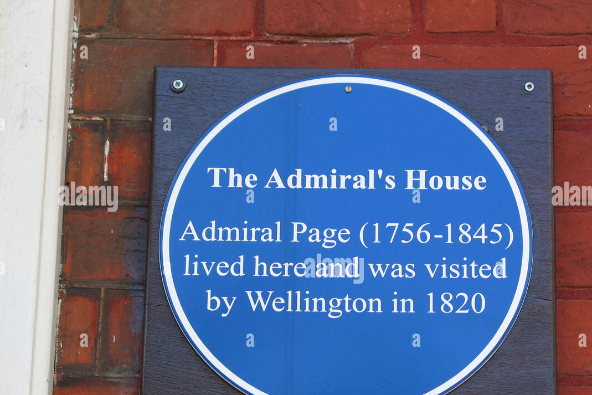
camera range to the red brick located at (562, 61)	112.8 centimetres
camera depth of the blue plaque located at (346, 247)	106.4 centimetres
